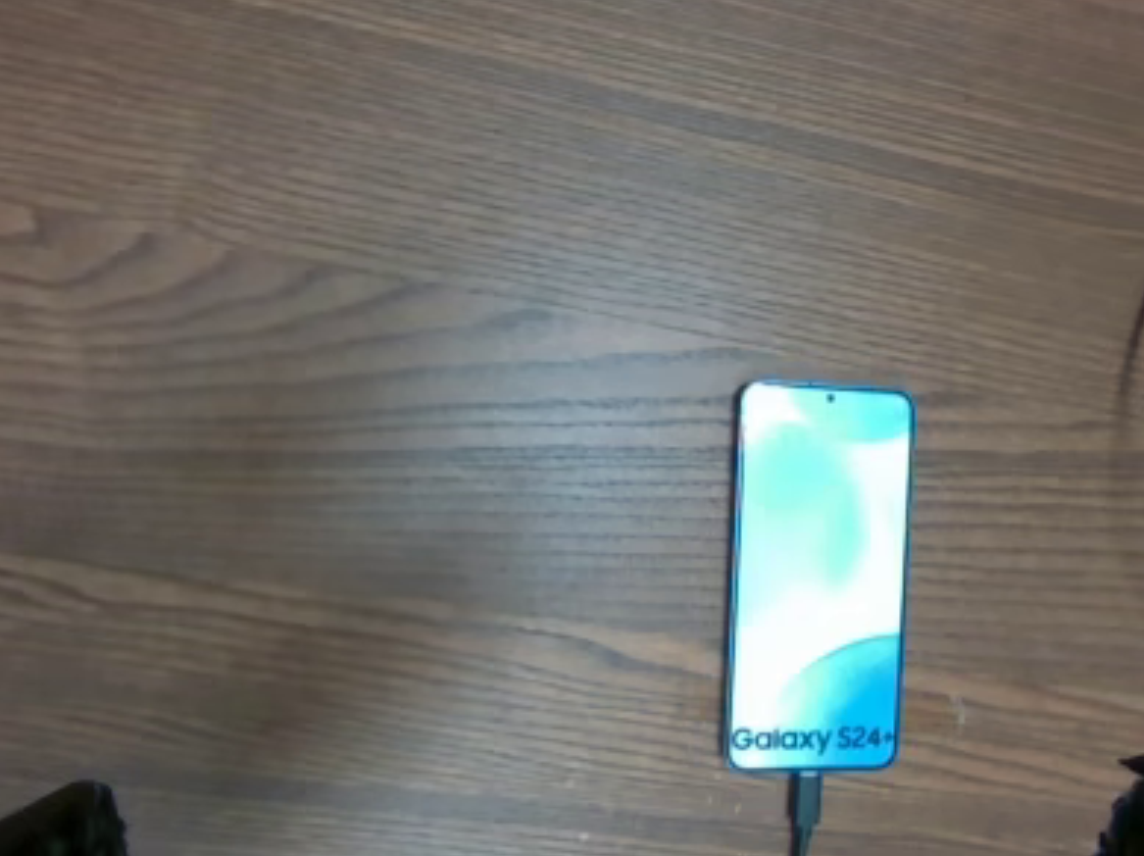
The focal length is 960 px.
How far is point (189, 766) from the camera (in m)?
0.35
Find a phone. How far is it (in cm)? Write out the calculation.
Location: (827, 436)
Edges: (811, 769), (827, 387)
Span in the image = sqrt((827 - 811)^2 + (769 - 387)^2) = 382 px
Real span: about 15.5 cm
Distance = focal length * real span / span in the image = 960 * 15.5 / 382 = 39.0 cm
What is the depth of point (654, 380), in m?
0.38
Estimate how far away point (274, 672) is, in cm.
35.6
